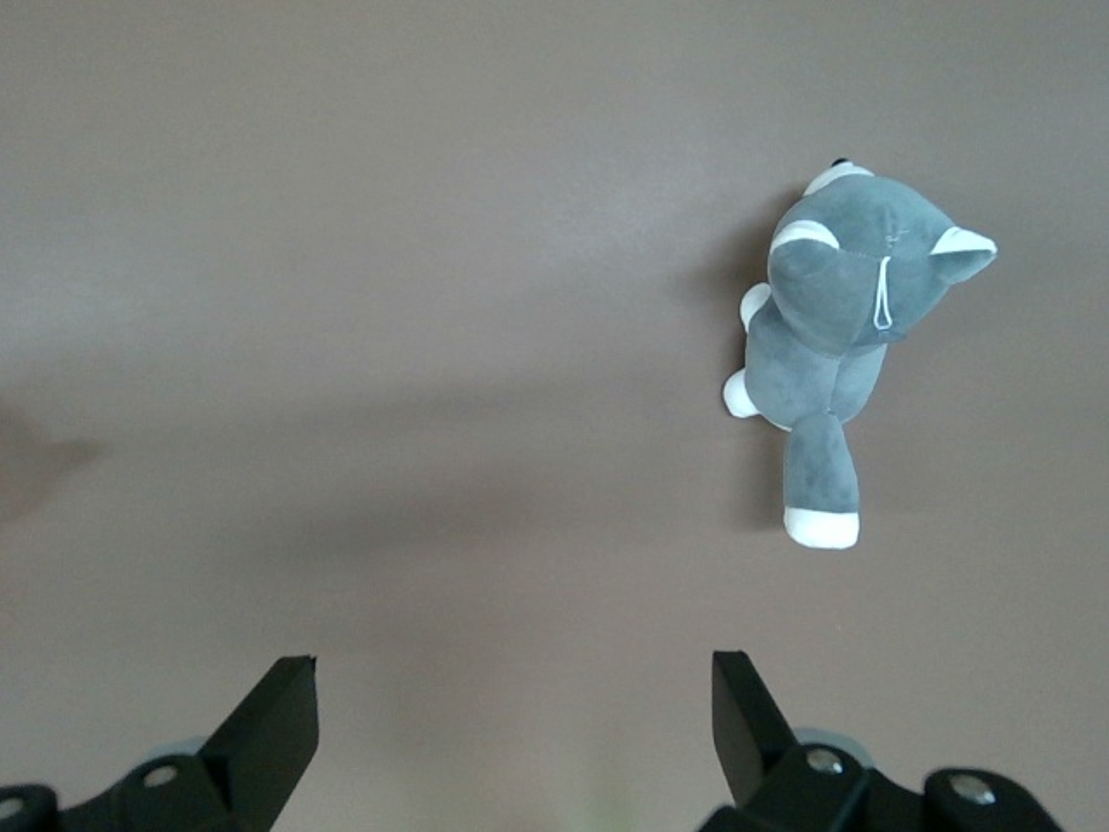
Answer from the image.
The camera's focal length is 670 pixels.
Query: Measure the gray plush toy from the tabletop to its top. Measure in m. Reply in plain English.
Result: I'd say 0.154 m.
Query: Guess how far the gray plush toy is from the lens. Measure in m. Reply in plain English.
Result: 0.410 m from the camera.
